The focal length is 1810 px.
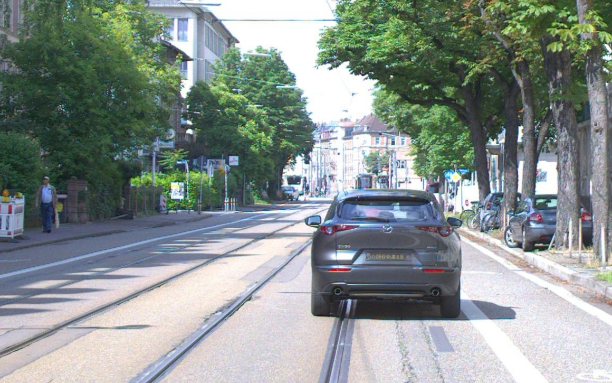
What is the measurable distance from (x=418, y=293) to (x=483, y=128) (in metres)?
56.8

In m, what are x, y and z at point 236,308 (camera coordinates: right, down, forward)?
(-0.89, 1.48, 23.12)

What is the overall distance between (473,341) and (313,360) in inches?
111

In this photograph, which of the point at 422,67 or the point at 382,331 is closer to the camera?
the point at 382,331

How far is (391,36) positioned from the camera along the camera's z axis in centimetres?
6890

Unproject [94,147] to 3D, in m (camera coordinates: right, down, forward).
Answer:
(-8.37, -1.73, 72.16)

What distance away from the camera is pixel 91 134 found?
72.5 m

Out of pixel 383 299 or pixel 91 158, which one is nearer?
pixel 383 299

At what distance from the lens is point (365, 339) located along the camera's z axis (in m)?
18.5

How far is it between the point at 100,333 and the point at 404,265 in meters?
3.52

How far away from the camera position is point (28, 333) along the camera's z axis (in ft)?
63.8

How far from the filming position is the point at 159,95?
7568 centimetres

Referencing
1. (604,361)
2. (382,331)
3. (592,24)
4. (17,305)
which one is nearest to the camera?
(604,361)

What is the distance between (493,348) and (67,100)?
190 feet

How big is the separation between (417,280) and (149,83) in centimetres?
5587

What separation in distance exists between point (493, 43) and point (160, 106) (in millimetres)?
20643

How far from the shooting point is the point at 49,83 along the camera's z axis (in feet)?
241

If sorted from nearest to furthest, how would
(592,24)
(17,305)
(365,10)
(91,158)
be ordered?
(17,305) → (592,24) → (365,10) → (91,158)

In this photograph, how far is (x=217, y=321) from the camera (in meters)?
21.0

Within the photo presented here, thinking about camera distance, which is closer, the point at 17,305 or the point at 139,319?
the point at 139,319

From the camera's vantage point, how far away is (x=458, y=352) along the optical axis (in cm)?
1735

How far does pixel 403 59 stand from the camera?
70681 millimetres

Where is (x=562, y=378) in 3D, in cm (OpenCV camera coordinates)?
(215, 156, 1512)
